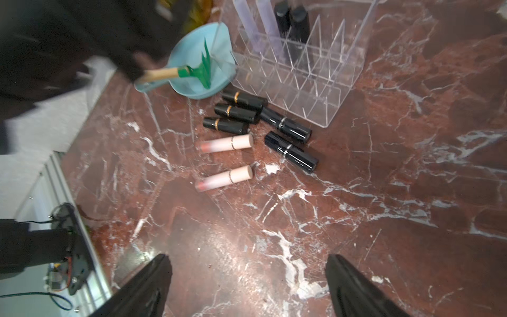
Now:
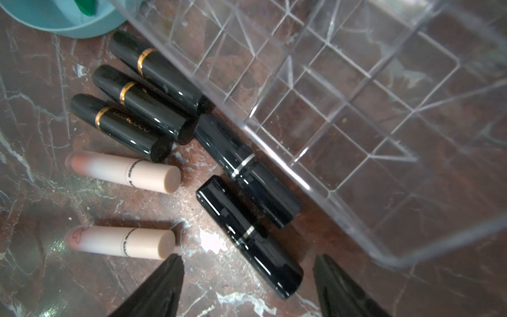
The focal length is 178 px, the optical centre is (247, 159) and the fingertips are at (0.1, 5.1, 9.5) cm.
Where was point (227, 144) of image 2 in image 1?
[274, 115]
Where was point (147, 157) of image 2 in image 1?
[239, 133]
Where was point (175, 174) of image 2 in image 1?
[252, 138]
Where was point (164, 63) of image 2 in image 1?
[245, 94]
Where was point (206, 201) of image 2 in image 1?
[268, 140]
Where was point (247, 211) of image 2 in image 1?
[286, 141]
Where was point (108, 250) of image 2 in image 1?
[221, 181]
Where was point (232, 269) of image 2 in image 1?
[284, 178]
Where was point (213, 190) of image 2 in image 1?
[271, 135]
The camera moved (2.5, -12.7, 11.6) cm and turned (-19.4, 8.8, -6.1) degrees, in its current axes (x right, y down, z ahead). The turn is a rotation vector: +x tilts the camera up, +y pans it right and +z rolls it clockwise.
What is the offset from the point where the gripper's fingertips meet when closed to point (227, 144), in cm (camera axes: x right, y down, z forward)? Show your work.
Match in image 1: (274, 115)
Lens distortion: small
With the camera's turn undone = (274, 115) rotated by (19.4, -8.8, 6.1) degrees = (257, 46)
Shift in y = 46 - 144 = -98 px
Pixels from centre = 46 - 159 = -113 px
Depth = (focal length · move down - pixels from centre · move ahead) / shift = (178 · (-12.7) - (-113) · 11.6) / (-98) = (-2260.6 - (-1310.8)) / (-98) = -949.8 / (-98) = 9.7 cm
Right of the camera = (x - centre x) · depth / focal length = (227 - 247) · 9.7 / 178 = -1.1 cm
Down from the camera = (y - centre y) · depth / focal length = (144 - 159) · 9.7 / 178 = -0.8 cm
From the fingertips = (right, down, depth) - fingertips = (-1.1, -0.8, 9.7) - (0.1, 5.1, 9.5) = (-1.2, -5.9, 0.2) cm
Would closing now pinch that exact spot? no
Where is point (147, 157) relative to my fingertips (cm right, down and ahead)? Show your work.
Match in image 1: (239, 133)
Lens distortion: small
With the camera's turn undone = (239, 133) rotated by (19.4, -8.8, 6.1) degrees = (215, 62)
Shift in y = 62 - 157 = -95 px
Pixels from centre = 62 - 159 = -97 px
Depth = (focal length · move down - pixels from centre · move ahead) / shift = (178 · (-12.7) - (-97) · 11.6) / (-95) = (-2260.6 - (-1125.2)) / (-95) = -1135.4 / (-95) = 12.0 cm
Right of the camera = (x - centre x) · depth / focal length = (147 - 247) · 12.0 / 178 = -6.7 cm
Down from the camera = (y - centre y) · depth / focal length = (157 - 159) · 12.0 / 178 = -0.1 cm
From the fingertips = (right, down, depth) - fingertips = (-6.7, -0.1, 12.0) - (0.1, 5.1, 9.5) = (-6.8, -5.2, 2.5) cm
Would closing now pinch that exact spot? no
